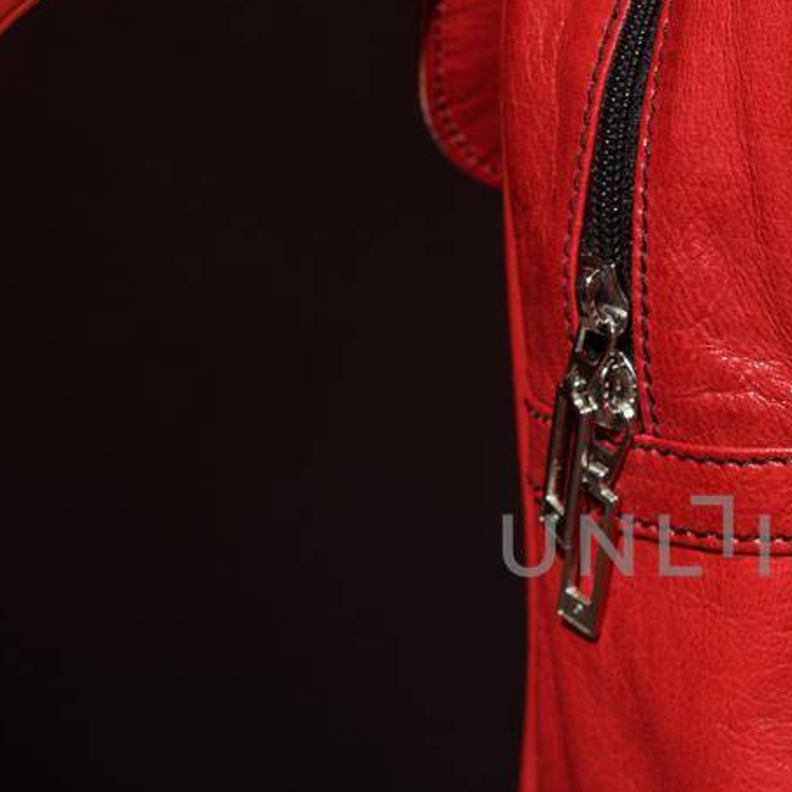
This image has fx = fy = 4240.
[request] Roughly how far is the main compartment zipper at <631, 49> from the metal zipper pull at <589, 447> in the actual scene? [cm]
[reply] 6.2 cm.
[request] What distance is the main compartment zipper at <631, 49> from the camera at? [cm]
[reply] 60.2 cm.
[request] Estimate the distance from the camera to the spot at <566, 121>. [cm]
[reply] 61.4 cm.
